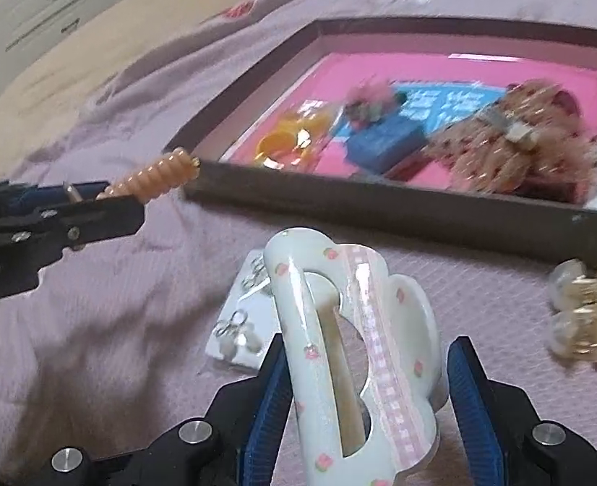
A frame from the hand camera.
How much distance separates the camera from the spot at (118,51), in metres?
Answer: 0.756 m
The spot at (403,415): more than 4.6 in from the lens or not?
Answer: no
